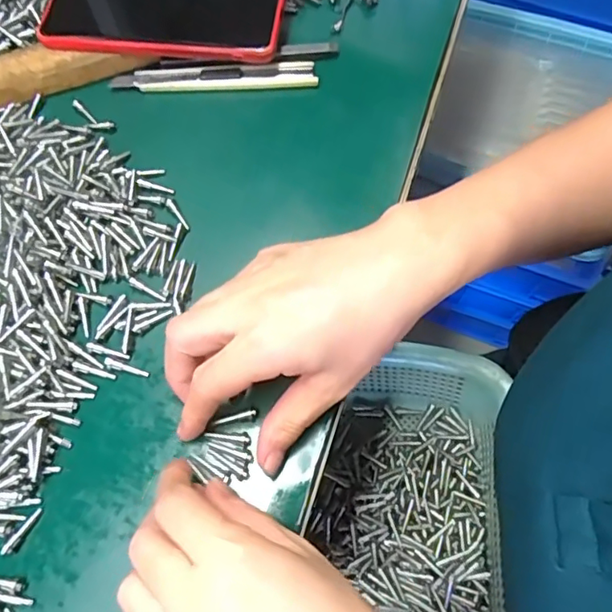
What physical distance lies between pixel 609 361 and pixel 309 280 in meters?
0.124

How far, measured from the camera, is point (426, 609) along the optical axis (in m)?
0.388

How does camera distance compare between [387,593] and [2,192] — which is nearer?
[2,192]

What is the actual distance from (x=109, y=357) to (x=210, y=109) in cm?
18.0

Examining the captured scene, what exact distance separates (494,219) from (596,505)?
13.8 centimetres

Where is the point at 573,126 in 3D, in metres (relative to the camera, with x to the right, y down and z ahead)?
(0.151, -0.101, 0.316)

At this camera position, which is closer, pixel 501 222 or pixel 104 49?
pixel 501 222

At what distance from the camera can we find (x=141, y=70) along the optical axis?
385 mm

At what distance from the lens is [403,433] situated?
454mm

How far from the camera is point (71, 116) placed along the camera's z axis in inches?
14.83

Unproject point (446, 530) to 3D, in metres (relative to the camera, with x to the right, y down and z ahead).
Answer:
(0.100, 0.159, 0.400)

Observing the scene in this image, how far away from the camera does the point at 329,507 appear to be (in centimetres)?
42.8

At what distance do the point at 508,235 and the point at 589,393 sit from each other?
0.315 ft

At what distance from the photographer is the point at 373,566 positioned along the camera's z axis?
40.2cm

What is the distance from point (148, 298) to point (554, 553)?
0.775ft

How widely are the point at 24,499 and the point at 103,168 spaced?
20.0 cm

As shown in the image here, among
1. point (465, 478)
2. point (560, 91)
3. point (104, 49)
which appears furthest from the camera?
point (560, 91)

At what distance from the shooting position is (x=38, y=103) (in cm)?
38.0

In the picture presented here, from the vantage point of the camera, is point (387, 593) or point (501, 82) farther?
point (501, 82)

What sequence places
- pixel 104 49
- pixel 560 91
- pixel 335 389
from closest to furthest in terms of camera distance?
pixel 335 389, pixel 104 49, pixel 560 91

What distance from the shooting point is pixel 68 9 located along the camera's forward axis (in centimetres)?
63.9

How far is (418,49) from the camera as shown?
19.00 inches

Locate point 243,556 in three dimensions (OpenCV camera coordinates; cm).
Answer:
(-2.3, 9.3, 20.8)
